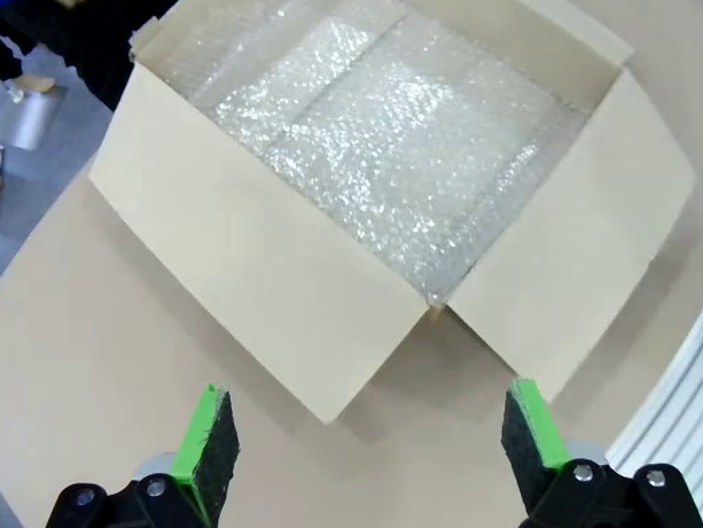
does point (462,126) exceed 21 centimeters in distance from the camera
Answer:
yes
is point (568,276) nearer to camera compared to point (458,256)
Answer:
yes
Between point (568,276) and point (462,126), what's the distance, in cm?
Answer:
18.5 centimeters
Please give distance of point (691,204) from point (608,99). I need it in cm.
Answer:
17.8 centimeters
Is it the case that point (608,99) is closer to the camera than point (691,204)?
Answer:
yes
